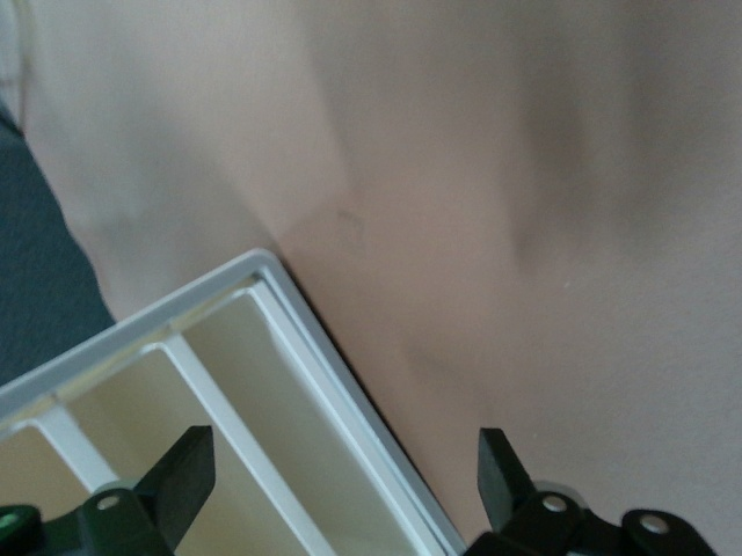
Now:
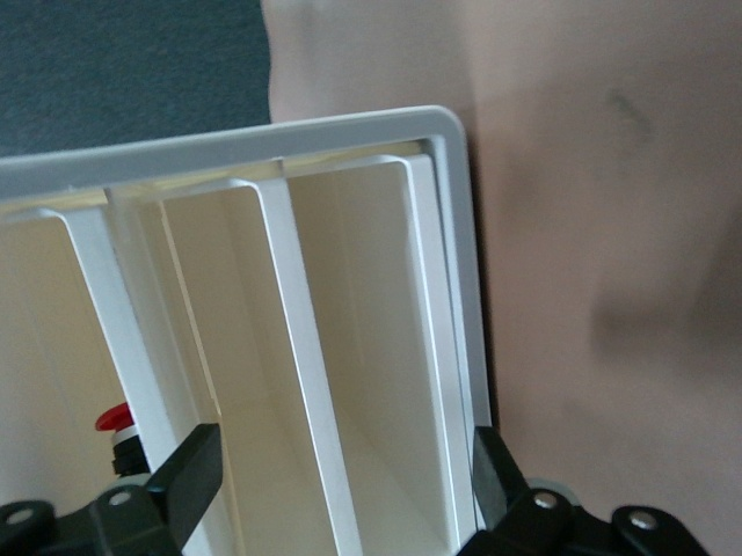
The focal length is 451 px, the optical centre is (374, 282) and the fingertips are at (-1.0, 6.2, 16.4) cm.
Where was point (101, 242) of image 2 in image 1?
[69, 426]
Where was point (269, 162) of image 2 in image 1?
[161, 328]
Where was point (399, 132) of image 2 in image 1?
[238, 274]
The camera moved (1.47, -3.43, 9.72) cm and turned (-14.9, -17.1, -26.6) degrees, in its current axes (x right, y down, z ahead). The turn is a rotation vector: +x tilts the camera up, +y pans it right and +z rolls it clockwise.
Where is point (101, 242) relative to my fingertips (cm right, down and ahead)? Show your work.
Same point in image 1: (69, 426)
Lens distortion: small
Corrected for the turn = (69, 426) rotated by (14.9, 17.1, 26.6) degrees = (234, 197)
Disparity in x = 234 - 101 = 133 px
Pixels from centre = 234 - 374 = -140 px
Depth = (focal length × move right - pixels from centre × move ahead) / disparity = (451 × 1.47 - (-140) × 9.72) / 133 = (662.97 - (-1360.8)) / 133 = 2023.77 / 133 = 15.2 cm
Right of the camera = (x - centre x) × depth / focal length = (101 - 374) × 15.2 / 451 = -9.2 cm
Down from the camera = (y - centre y) × depth / focal length = (242 - 282) × 15.2 / 451 = -1.3 cm
Offset = (right, down, depth) - fingertips = (-9.2, -1.3, 15.2) - (-1.0, 6.2, 16.4) = (-8.2, -7.5, -1.2) cm
Between the fingers? no
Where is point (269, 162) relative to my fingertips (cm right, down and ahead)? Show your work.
Same point in image 1: (161, 328)
Lens distortion: small
Corrected for the turn = (161, 328) rotated by (14.9, 17.1, 26.6) degrees = (330, 149)
Disparity in x = 330 - 269 = 61 px
Pixels from centre = 330 - 374 = -44 px
Depth = (focal length × move right - pixels from centre × move ahead) / disparity = (451 × 1.47 - (-44) × 9.72) / 61 = (662.97 - (-427.68)) / 61 = 1090.65 / 61 = 17.9 cm
Right of the camera = (x - centre x) × depth / focal length = (269 - 374) × 17.9 / 451 = -4.2 cm
Down from the camera = (y - centre y) × depth / focal length = (162 - 282) × 17.9 / 451 = -4.8 cm
Offset = (right, down, depth) - fingertips = (-4.2, -4.8, 17.9) - (-1.0, 6.2, 16.4) = (-3.2, -11.0, 1.5) cm
Between the fingers? no
